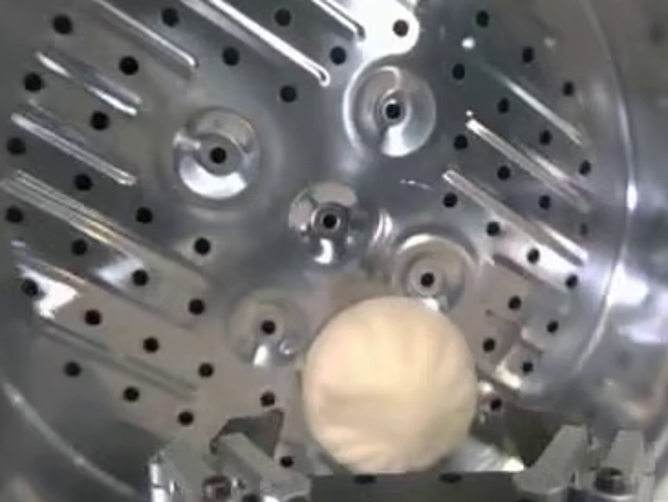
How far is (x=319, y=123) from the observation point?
246 millimetres

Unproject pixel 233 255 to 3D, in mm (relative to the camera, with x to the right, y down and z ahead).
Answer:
(-40, 2, 249)

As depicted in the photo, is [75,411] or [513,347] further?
[513,347]

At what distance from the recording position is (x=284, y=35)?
238mm

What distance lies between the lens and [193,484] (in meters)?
0.152

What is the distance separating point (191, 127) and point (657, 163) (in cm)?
19.7

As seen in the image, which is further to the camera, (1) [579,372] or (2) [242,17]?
(1) [579,372]

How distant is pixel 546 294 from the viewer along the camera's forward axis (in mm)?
279

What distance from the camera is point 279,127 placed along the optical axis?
0.798 ft

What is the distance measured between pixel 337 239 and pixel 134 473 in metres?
0.128

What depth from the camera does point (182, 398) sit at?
0.256m

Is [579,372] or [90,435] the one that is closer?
[90,435]

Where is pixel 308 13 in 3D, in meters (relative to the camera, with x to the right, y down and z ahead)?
(-0.009, -0.090, 0.238)

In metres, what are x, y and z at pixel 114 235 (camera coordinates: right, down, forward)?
(-0.084, -0.006, 0.240)

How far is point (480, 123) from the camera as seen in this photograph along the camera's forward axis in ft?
0.848

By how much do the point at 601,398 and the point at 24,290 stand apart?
24.5 cm

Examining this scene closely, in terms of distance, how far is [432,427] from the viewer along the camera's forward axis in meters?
0.253

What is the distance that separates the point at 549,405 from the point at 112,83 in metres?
0.237

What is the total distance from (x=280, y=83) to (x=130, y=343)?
120mm

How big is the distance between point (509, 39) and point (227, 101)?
119 millimetres

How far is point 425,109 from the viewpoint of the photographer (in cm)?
25.3
